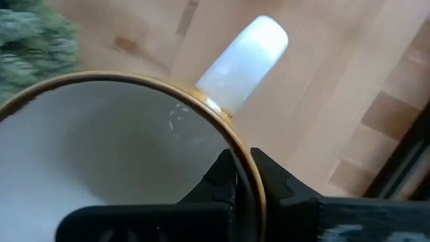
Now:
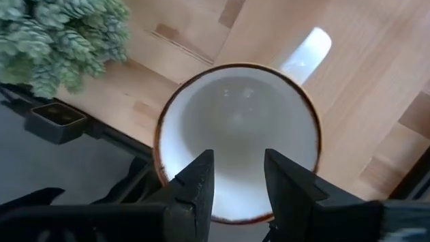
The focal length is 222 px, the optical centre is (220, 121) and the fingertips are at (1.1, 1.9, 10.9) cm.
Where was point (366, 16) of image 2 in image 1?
[319, 18]
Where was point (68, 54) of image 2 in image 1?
[7, 78]
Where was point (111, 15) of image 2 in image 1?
[56, 34]
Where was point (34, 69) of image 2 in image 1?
out of view
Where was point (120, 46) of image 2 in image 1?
[71, 65]
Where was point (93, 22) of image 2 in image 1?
[34, 43]
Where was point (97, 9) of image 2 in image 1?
[33, 32]
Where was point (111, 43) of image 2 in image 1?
[59, 63]
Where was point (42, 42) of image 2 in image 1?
out of view
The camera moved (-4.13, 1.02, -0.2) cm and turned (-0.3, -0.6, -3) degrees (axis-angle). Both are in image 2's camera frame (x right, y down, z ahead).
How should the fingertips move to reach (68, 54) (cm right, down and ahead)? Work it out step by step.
In image 1: (7, 78)
Lens distortion: small
Without the rotation = (7, 78) rotated by (0.3, 0.6, 3) degrees = (14, 66)
Shift in x = 14 − 68 = -54 px
Pixels from centre = 14 − 220 = -206 px
Depth = (focal length × move right − pixels from centre × move ahead) / shift = (222 × (-4.13) − (-206) × (-0.2)) / (-54) = (-916.86 − 41.2) / (-54) = -958.06 / (-54) = 17.7 cm
Right of the camera = (x − centre x) × depth / focal length = (68 − 220) × 17.7 / 222 = -12.1 cm
Down from the camera = (y − centre y) × depth / focal length = (54 − 121) × 17.7 / 222 = -5.3 cm
Offset = (right, down, depth) − fingertips = (-12.1, -5.3, 17.7) − (1.1, 1.9, 10.9) = (-13.2, -7.2, 6.8) cm
Is that point where the fingertips would close? no
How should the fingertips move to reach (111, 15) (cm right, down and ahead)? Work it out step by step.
In image 1: (56, 34)
Lens distortion: small
Without the rotation = (56, 34) rotated by (0.3, 0.6, 3) degrees = (64, 25)
Shift in x = 64 − 111 = -47 px
Pixels from centre = 64 − 220 = -156 px
Depth = (focal length × move right − pixels from centre × move ahead) / shift = (222 × (-4.13) − (-156) × (-0.2)) / (-47) = (-916.86 − 31.2) / (-47) = -948.06 / (-47) = 20.2 cm
Right of the camera = (x − centre x) × depth / focal length = (111 − 220) × 20.2 / 222 = -9.9 cm
Down from the camera = (y − centre y) × depth / focal length = (15 − 121) × 20.2 / 222 = -9.6 cm
Offset = (right, down, depth) − fingertips = (-9.9, -9.6, 20.2) − (1.1, 1.9, 10.9) = (-11.0, -11.5, 9.3) cm
Is that point where the fingertips would close? no
